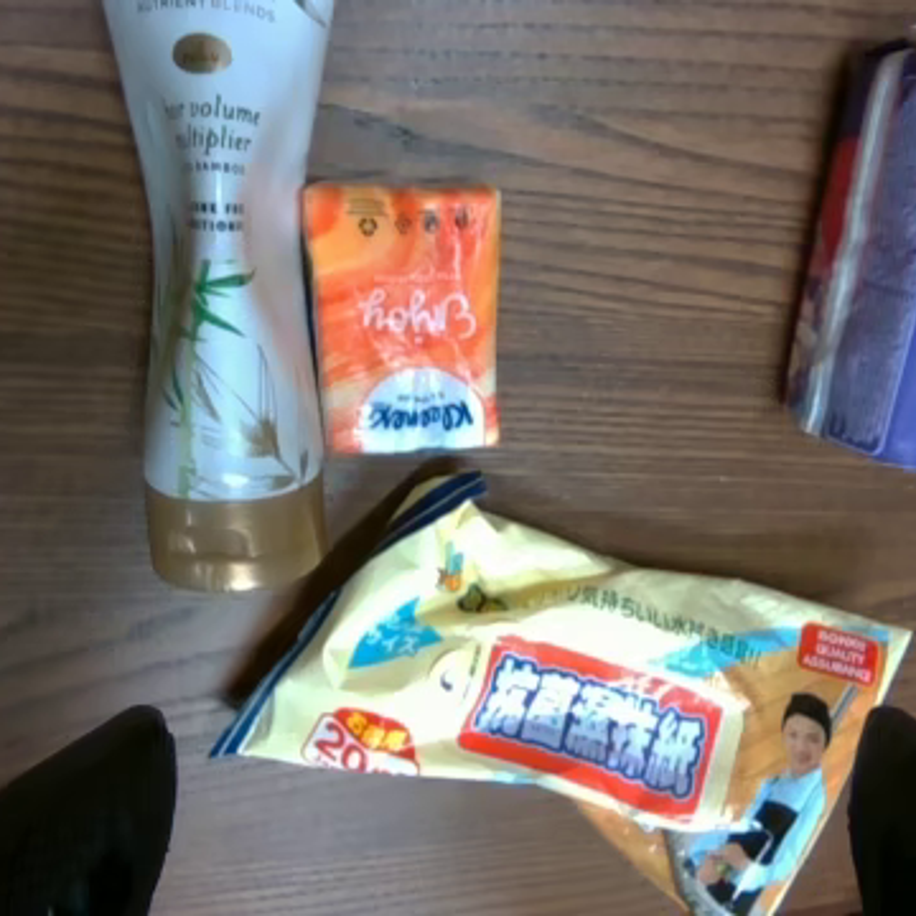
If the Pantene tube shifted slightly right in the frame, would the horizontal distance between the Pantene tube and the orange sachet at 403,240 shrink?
yes
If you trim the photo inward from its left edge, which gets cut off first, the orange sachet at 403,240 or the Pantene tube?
the Pantene tube
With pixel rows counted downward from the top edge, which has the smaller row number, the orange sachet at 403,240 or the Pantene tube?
the Pantene tube
